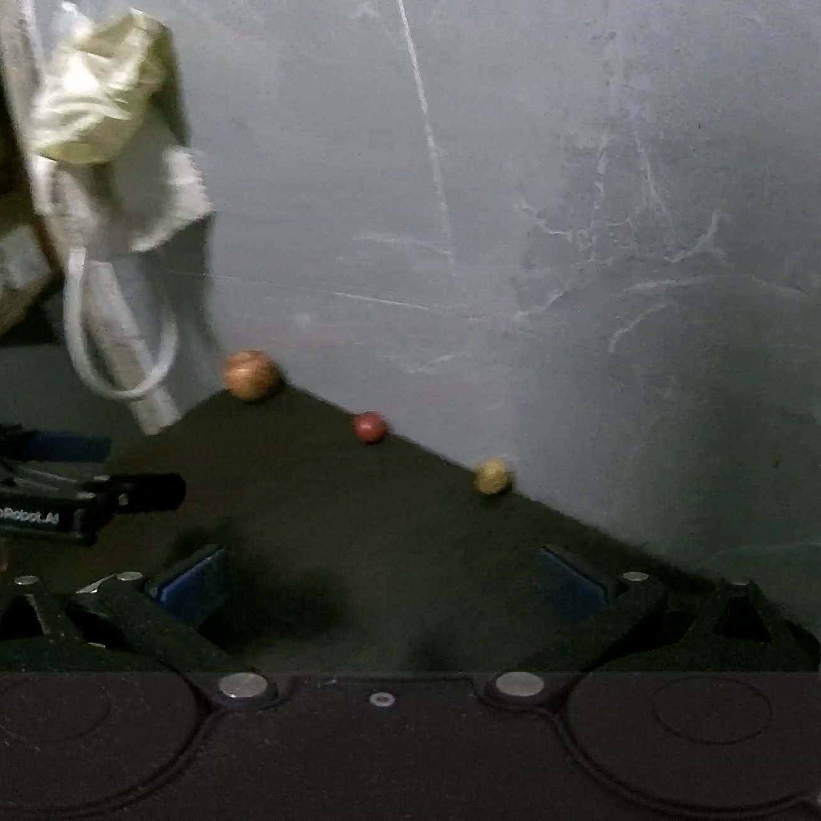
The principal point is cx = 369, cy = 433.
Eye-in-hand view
1. Could you estimate the x, y, z coordinates of the brownish-orange apple relative to the camera? I'd like them in m, and the axes are x right, y down, z forward.
[-0.158, -0.071, 0.551]
